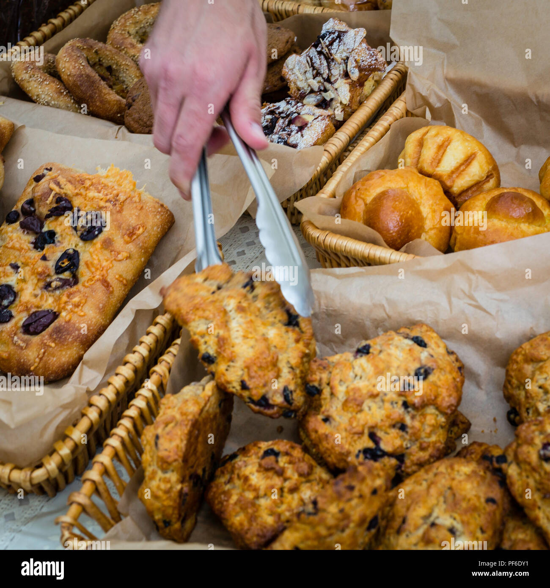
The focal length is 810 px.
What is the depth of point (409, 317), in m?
0.582
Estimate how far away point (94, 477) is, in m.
0.504
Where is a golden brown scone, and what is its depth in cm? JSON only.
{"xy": [386, 402], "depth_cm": 51.3}
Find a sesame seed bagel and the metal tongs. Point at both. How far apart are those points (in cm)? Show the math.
Sesame seed bagel: at (97, 76), depth: about 84.2 cm
Metal tongs: at (265, 223), depth: about 50.0 cm
Difference across the image: about 25.4 cm
Depth difference = 84.2 - 50.0 = 34.2 cm
Total distance = sqrt(difference across the image^2 + depth difference^2) = sqrt(25.4^2 + 34.2^2) = 42.6 cm
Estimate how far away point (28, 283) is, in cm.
66.0
